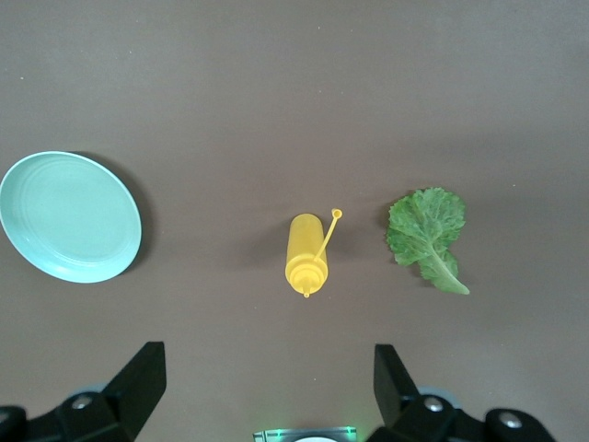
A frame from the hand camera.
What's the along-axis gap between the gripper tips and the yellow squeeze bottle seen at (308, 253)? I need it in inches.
9.0 inches
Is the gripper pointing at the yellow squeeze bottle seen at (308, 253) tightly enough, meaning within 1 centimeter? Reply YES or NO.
NO
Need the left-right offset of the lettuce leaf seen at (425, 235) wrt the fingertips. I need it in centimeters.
right 19.6 centimeters
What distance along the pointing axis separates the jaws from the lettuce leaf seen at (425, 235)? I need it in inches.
13.3 inches
